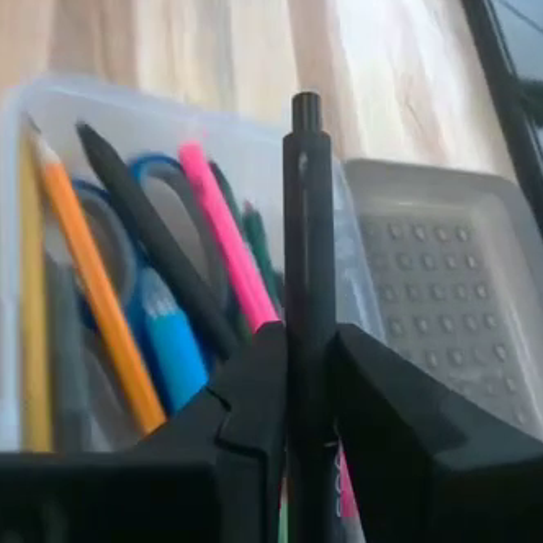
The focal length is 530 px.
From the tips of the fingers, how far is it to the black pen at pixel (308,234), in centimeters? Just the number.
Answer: 2.3
